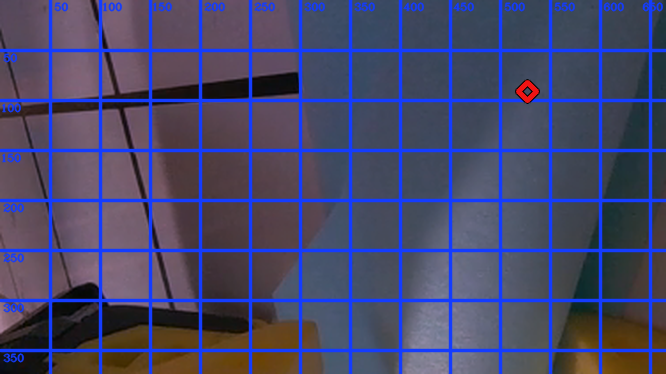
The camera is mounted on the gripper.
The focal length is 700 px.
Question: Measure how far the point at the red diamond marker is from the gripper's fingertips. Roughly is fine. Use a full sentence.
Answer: Distance from the claw tips to the point at the red diamond marker is estimated at 38 millimeters.

